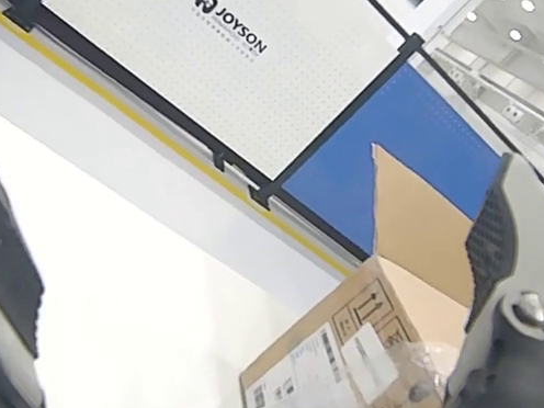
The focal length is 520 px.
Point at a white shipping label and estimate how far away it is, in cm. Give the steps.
Pixel: (370, 365)
Edge pixels: (352, 336), (385, 391)
Span in pixels = √((385 - 352)² + (391 - 336)²) = 64 px
Real span ≈ 4.4 cm
Distance = focal length × real span / span in pixels = 520 × 4.4 / 64 = 35.8 cm
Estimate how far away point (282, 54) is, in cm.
252.8
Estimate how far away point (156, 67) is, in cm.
249.4
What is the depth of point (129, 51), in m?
2.45
